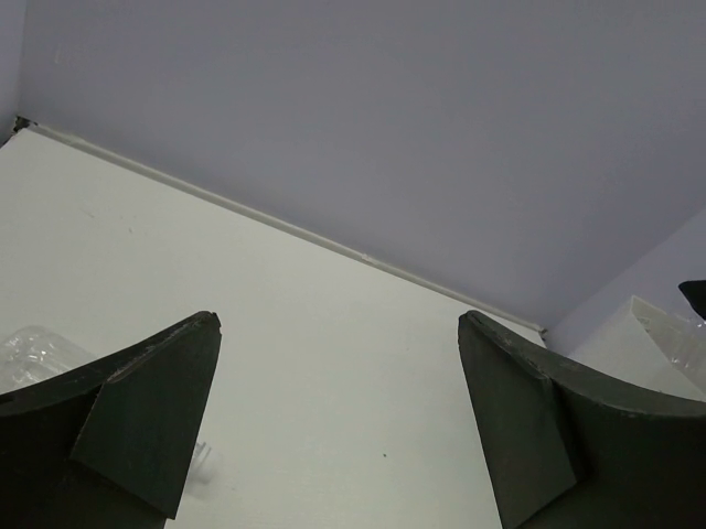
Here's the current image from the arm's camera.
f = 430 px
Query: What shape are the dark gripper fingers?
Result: Tapered, like wedges
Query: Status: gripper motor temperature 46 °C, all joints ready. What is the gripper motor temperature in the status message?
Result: 46 °C
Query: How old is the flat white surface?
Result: I can't tell its age from the photo.
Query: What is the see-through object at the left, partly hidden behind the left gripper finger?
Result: A clear plastic bottle
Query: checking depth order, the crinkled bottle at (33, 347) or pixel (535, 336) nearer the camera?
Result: The crinkled bottle at (33, 347).
